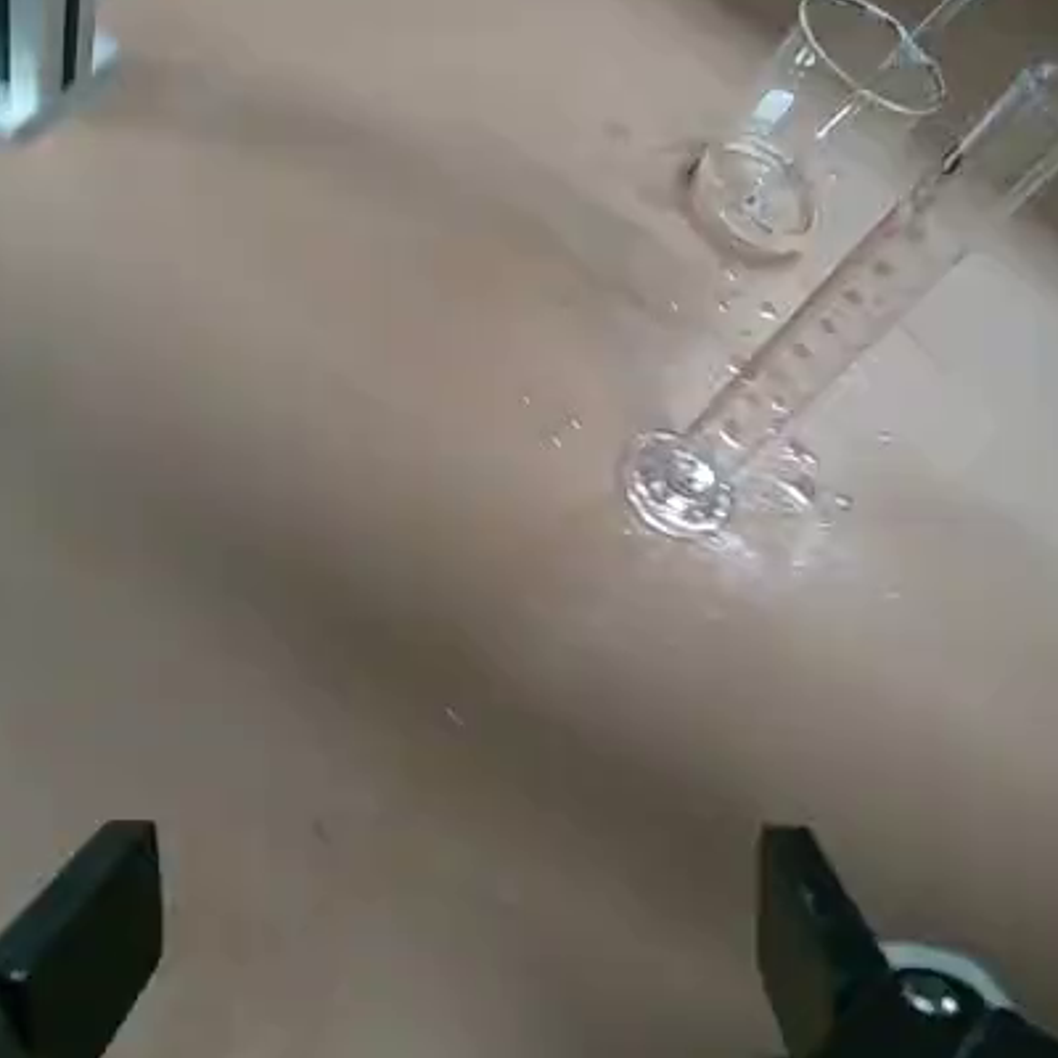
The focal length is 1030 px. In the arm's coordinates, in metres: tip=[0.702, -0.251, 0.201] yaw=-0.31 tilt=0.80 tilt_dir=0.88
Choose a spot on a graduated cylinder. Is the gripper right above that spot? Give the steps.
Graduated cylinder: at (837, 308)
Going straight down, the gripper lands at: (269, 1020)
Error right in the picture ≈ 0.170 m
Error up in the picture ≈ 0.253 m
Picture right, in the arm's axes = (cos(yaw), sin(yaw)) = (cos(-0.31), sin(-0.31)) = (0.952, -0.305)
Picture up, in the arm's axes = (-sin(yaw), cos(yaw)) = (0.305, 0.952)
Move = error right * picture right + error up * picture up = 0.170 * (0.952, -0.305) + 0.253 * (0.305, 0.952) = (0.239, 0.189) m
Goal = tip + move = (0.702, -0.251) + (0.239, 0.189) = (0.941, -0.062) m
Length of the move = sqrt(0.239^2 + 0.189^2) = 0.305 m
Lined up (within 0.02 m)? 0.305 >= 0.02, so no
